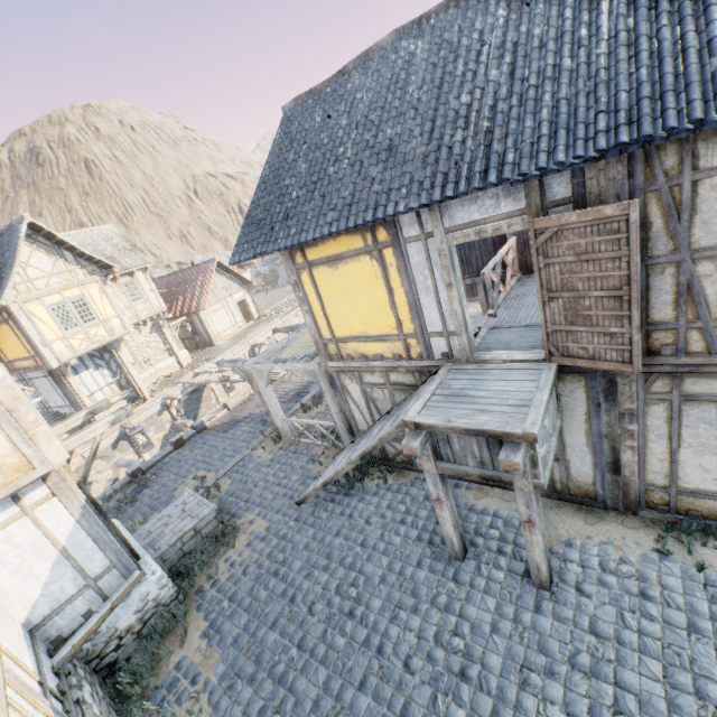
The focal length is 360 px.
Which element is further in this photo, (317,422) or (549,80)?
(317,422)

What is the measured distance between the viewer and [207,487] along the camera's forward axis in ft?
35.1

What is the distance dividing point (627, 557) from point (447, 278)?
5255mm

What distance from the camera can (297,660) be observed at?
5.79m

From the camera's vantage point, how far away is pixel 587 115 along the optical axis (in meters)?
3.99

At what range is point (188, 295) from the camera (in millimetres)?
28000

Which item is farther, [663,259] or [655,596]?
[655,596]

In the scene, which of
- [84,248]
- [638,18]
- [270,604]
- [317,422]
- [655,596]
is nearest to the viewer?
[638,18]

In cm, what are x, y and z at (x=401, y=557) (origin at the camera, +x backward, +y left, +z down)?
(-685, -82, 380)

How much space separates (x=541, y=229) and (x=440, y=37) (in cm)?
434

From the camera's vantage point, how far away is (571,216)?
14.6 ft

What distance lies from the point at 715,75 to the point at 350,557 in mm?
8422

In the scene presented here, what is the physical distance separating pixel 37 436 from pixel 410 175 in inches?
272

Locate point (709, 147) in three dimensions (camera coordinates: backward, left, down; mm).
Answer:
(-3760, -3683, -2215)

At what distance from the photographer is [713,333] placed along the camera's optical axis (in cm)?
448

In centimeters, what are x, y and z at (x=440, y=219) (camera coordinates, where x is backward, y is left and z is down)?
(-554, -127, -215)

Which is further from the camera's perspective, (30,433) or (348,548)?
(348,548)

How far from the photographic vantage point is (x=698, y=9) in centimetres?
369

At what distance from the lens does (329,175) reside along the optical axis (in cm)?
678

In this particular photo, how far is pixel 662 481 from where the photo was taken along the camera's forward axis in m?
5.72

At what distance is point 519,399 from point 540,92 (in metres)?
3.97

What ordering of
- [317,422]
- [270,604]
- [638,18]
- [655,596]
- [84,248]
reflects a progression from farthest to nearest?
[84,248] > [317,422] > [270,604] > [655,596] > [638,18]

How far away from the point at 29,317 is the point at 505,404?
19277mm
